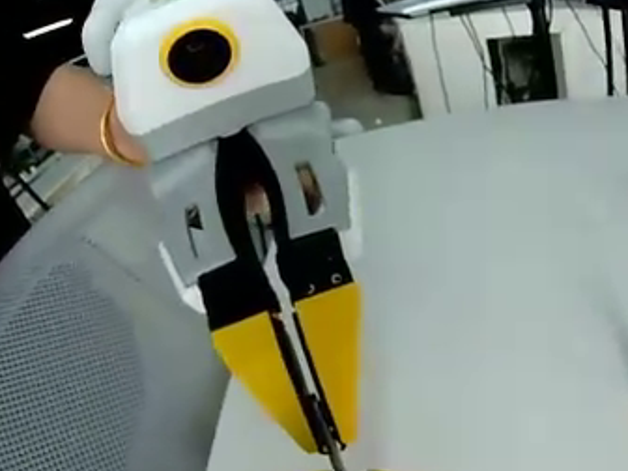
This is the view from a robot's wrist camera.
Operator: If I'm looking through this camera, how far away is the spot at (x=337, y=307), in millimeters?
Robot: 114
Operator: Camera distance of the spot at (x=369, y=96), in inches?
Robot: 126.8
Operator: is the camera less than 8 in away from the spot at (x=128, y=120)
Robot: yes
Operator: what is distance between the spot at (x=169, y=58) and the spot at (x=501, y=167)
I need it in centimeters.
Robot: 34.6
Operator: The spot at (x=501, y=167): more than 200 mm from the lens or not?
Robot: yes
